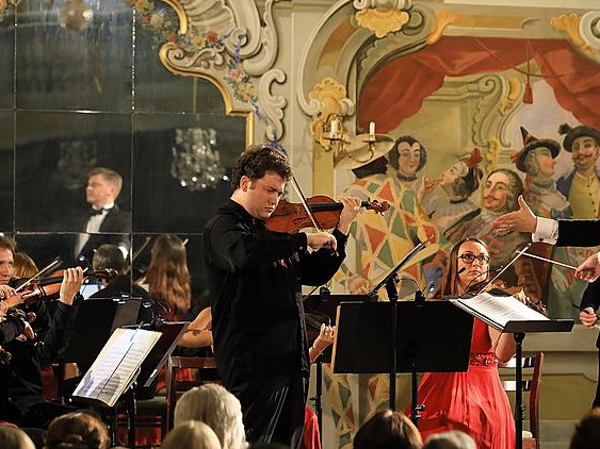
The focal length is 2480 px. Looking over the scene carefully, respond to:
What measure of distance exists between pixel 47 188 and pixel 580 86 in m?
3.93

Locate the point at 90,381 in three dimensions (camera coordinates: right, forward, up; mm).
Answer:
(-954, 11270, -715)

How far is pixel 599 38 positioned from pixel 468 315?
22.8 feet

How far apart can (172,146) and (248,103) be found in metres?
0.62

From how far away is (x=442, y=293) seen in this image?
16.1m

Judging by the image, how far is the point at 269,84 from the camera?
17107mm

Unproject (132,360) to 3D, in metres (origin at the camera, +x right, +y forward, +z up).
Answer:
(-0.74, 10.96, -0.60)

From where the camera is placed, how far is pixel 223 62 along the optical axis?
1712 centimetres

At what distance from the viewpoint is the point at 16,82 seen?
16.7 metres

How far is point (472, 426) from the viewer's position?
1249cm

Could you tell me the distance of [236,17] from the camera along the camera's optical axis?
17084mm

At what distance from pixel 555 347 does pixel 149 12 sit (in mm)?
3694

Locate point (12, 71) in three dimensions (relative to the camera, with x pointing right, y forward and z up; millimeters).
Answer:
(-1937, 16659, 1029)

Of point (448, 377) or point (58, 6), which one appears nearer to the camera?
point (448, 377)

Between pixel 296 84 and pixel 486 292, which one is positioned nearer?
pixel 486 292

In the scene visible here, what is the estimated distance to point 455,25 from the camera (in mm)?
17591

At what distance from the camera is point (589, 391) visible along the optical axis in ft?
57.5

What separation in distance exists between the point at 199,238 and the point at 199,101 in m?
0.96

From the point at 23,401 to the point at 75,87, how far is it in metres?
5.22

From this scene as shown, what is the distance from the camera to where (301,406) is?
31.7 feet
